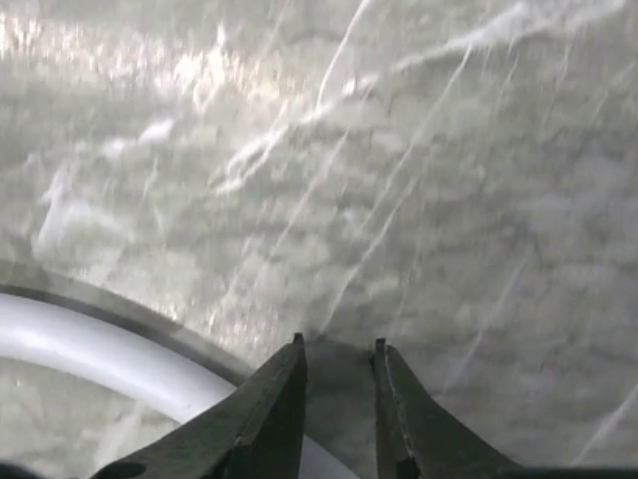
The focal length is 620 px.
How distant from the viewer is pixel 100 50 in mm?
146

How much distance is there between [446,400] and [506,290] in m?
0.031

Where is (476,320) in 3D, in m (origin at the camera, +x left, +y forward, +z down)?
(-0.038, 0.146, 0.020)

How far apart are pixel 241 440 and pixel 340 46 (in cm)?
9.1

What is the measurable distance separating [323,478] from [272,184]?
7.4cm

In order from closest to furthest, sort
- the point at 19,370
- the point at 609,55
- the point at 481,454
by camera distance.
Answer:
the point at 481,454 < the point at 609,55 < the point at 19,370

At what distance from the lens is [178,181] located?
148 millimetres

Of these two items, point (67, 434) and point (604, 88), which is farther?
point (67, 434)

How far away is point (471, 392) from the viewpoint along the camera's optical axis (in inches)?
5.86

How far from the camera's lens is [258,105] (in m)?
0.144

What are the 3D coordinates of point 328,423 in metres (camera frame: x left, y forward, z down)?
(-0.002, 0.154, 0.047)

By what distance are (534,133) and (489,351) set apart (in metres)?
0.053

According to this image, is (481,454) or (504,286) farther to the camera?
(504,286)

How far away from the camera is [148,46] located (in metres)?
0.145

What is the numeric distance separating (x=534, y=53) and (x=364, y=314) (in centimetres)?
7.1

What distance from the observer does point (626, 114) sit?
0.136 metres

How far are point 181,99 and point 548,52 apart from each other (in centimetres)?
8.4

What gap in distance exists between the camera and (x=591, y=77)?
13.6 cm

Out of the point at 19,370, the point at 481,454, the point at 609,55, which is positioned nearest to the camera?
the point at 481,454

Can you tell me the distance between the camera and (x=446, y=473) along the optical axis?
72mm

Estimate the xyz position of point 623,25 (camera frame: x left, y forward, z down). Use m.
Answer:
(-0.067, 0.134, -0.047)

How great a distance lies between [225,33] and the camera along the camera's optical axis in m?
0.143

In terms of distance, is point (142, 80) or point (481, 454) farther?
point (142, 80)
